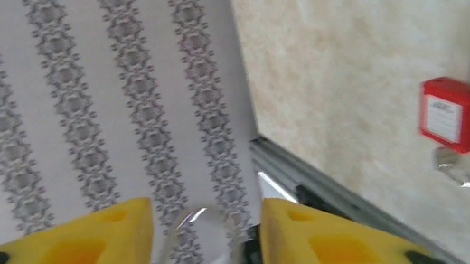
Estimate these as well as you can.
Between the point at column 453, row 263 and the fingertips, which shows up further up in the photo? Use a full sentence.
The fingertips are further up in the photo.
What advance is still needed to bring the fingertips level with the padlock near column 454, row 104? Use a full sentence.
In the gripper's forward direction, the gap from the tips to the padlock near column 454, row 104 measures 147 mm.
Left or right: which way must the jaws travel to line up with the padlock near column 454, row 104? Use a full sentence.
Aligning the TCP with the padlock near column 454, row 104 requires a shift to the right.
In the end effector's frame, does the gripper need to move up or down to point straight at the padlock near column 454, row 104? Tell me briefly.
You'd move down.
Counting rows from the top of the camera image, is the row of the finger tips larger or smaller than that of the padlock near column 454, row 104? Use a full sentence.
The row number is larger for the finger tips.
